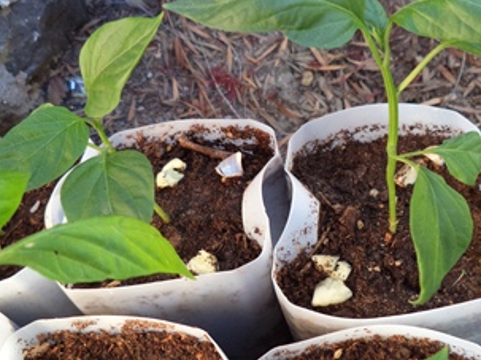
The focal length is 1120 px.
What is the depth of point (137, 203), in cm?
50.6
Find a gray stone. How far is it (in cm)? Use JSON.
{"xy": [43, 15], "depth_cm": 79.2}
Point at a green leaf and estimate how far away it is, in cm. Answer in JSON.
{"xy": [286, 0], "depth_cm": 47.5}
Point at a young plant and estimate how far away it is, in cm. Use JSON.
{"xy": [353, 10], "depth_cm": 49.0}
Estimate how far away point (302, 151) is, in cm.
60.3
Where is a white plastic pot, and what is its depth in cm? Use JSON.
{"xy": [208, 294], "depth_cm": 55.2}
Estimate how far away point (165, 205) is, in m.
0.598
